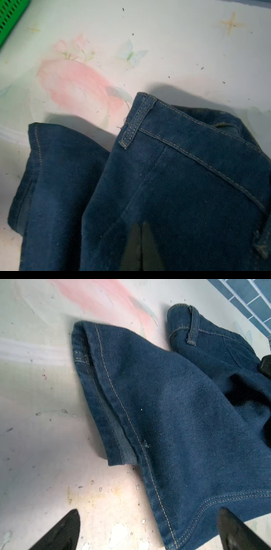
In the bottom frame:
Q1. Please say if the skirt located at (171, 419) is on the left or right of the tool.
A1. Right.

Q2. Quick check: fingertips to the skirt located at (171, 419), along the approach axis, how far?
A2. Looks like 75 millimetres.

